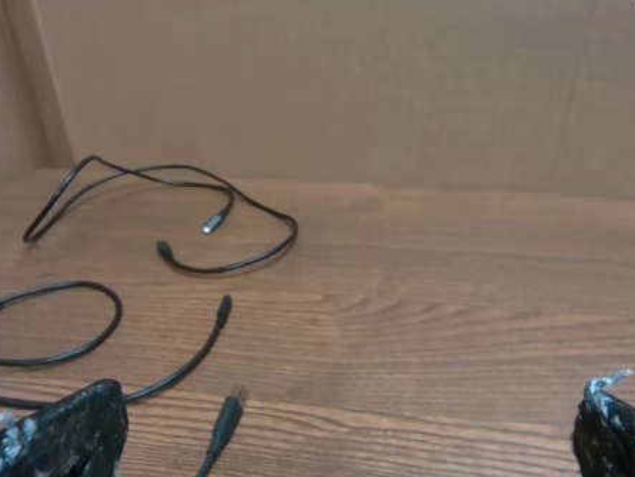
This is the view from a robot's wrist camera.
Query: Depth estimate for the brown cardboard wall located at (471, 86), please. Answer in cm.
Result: About 54 cm.
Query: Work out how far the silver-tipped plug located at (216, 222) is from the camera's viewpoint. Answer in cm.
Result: 52 cm or so.
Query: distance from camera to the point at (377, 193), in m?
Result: The depth is 0.59 m.
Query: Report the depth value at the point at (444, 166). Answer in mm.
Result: Roughly 593 mm from the viewpoint.
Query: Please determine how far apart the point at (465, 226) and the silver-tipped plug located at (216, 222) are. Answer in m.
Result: Close to 0.28 m.
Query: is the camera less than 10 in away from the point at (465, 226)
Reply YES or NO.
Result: NO
